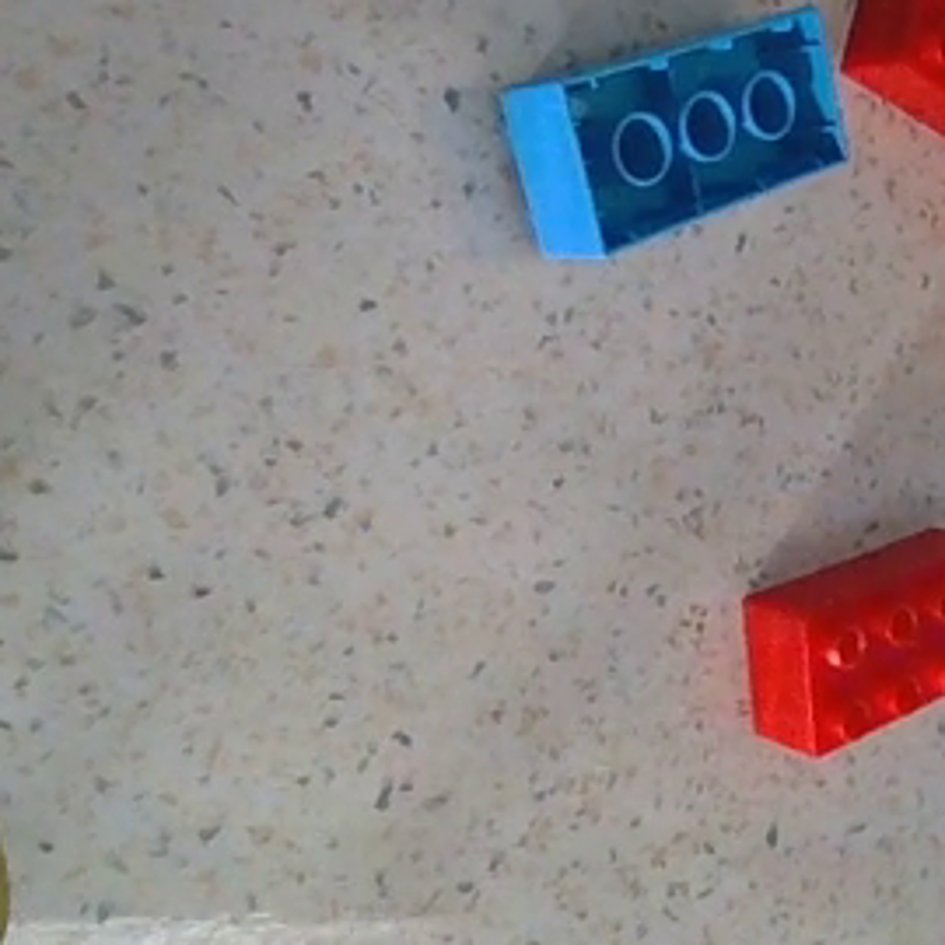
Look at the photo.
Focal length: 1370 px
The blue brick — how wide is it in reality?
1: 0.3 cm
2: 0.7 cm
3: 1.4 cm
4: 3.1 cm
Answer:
4: 3.1 cm
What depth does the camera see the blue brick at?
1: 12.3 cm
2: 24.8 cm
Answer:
2: 24.8 cm
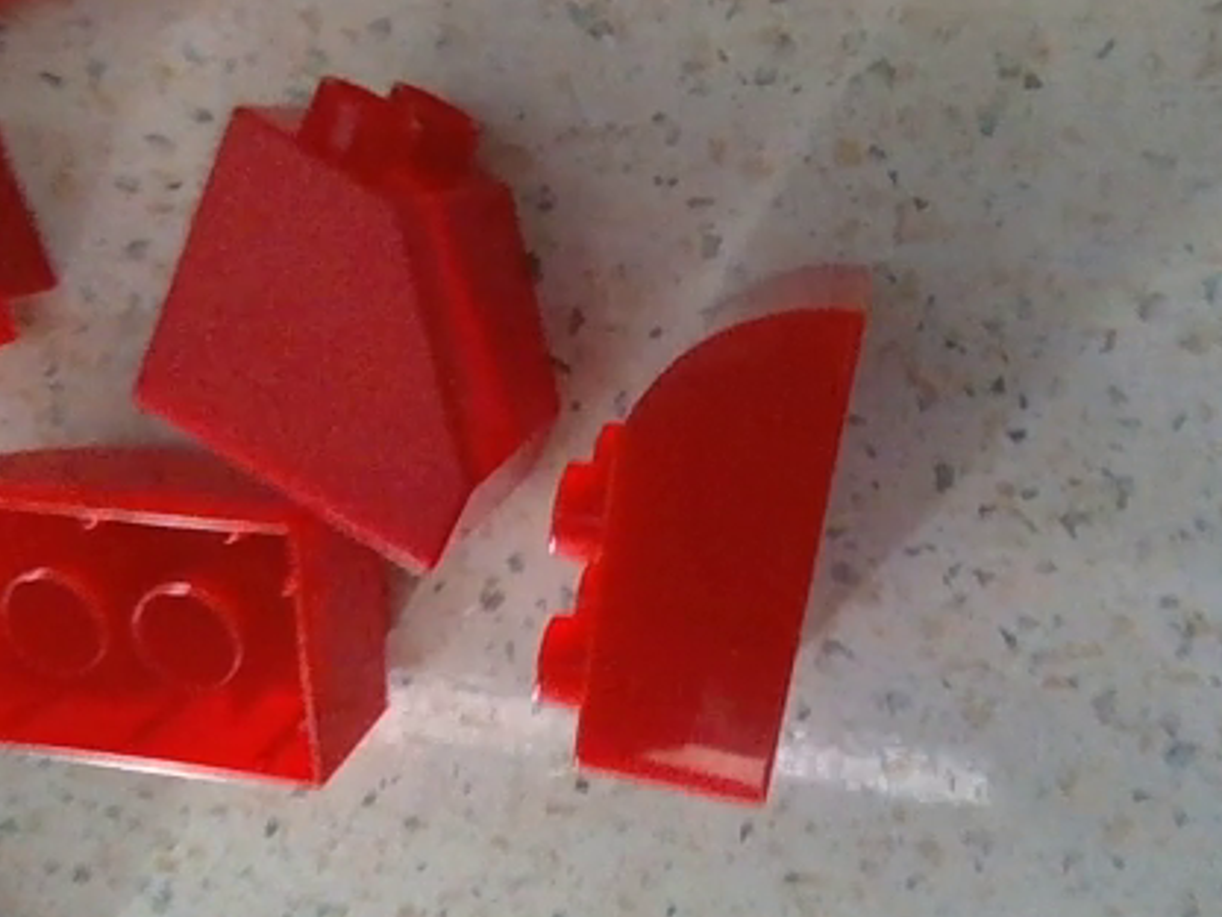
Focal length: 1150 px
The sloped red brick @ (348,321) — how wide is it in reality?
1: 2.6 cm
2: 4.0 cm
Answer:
2: 4.0 cm
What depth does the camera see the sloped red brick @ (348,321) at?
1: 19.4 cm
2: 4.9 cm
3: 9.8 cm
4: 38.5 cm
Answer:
3: 9.8 cm
